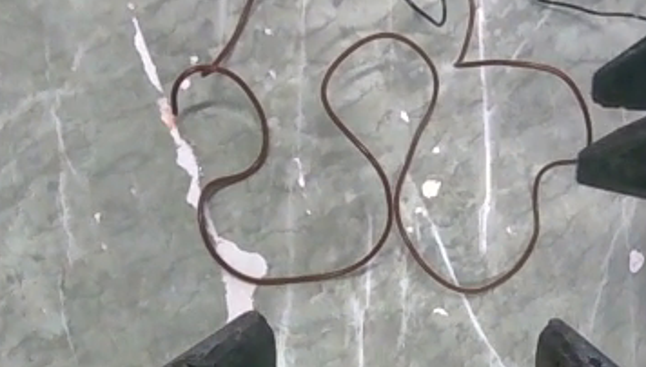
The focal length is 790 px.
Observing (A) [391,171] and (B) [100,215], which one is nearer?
(B) [100,215]

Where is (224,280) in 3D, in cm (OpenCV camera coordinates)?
(-3.1, 3.2, 26.2)

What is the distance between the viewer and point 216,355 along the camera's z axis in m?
0.12

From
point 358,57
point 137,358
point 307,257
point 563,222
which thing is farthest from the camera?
point 563,222

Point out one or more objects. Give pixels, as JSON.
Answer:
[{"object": "brown cable", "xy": [387, 169]}]

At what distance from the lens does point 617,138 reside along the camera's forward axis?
226 mm

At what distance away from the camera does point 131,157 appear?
258 mm

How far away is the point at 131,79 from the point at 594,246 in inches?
7.67

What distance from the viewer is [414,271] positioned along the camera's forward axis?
28.8 cm

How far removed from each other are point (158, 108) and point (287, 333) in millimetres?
85

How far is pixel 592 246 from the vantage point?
0.32 m

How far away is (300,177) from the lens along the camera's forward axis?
10.94 inches

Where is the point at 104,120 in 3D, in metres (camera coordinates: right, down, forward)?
(-0.067, -0.019, 0.257)

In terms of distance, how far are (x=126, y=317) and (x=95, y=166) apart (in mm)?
47

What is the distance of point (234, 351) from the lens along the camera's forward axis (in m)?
0.12

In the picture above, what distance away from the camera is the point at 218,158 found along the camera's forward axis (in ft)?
0.88

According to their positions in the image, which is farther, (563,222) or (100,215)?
(563,222)

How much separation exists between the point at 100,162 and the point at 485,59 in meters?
0.15
